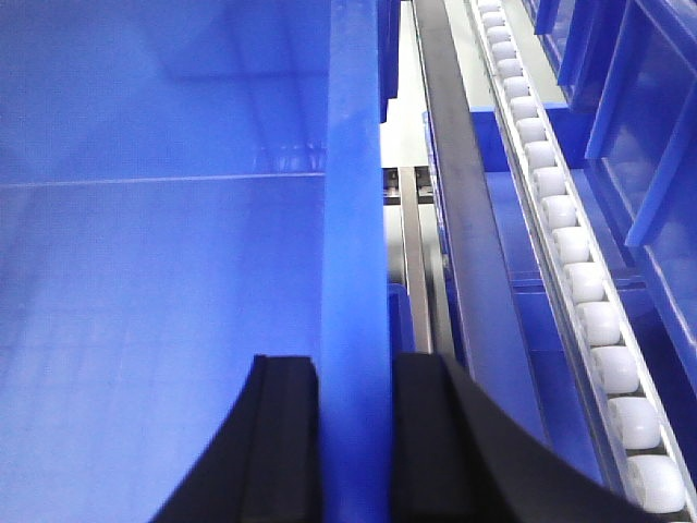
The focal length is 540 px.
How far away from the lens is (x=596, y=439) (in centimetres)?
33.4

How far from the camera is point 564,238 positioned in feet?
1.406

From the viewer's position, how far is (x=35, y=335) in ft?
1.008

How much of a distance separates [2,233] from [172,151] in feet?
0.419

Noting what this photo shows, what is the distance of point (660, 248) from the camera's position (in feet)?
1.234

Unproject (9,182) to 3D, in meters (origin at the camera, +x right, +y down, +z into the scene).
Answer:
(-0.225, -0.042, 0.359)

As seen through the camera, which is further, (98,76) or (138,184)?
(138,184)

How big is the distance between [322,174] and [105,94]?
15.0 cm

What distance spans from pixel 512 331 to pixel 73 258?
0.267m

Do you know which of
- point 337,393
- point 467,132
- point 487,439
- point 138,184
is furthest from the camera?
point 467,132

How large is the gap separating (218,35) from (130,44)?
0.145 feet

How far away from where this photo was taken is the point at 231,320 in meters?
0.296

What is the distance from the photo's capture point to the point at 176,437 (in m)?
0.274

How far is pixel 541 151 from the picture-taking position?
1.637 feet

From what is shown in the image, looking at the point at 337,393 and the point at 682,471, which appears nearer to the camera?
the point at 337,393

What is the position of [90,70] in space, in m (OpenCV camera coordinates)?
(-0.132, -0.090, 0.277)

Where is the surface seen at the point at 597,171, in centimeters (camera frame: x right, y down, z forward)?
(22.1, -6.6, 48.1)

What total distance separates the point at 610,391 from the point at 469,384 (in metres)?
0.290

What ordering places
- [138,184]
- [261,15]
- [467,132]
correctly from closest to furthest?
[261,15]
[138,184]
[467,132]

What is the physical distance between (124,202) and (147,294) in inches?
3.05

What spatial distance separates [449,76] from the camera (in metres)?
0.525

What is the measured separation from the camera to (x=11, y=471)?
26.7cm
